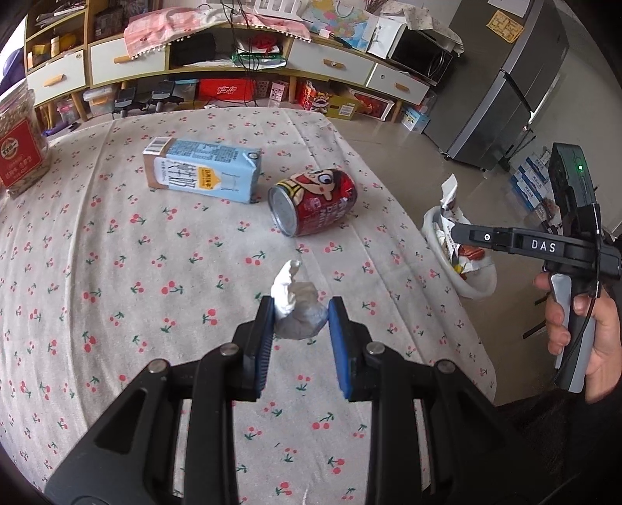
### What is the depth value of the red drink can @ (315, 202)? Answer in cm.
Approximately 21.1 centimetres.

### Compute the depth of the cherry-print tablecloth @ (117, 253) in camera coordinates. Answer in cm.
Approximately 17.3 centimetres.

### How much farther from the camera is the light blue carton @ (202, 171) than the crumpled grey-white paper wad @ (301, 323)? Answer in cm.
Approximately 9.5 centimetres.

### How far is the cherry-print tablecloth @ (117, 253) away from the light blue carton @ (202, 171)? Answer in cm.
Approximately 11.4 centimetres.

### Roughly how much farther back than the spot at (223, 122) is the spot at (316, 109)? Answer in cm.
Approximately 77.0 centimetres.

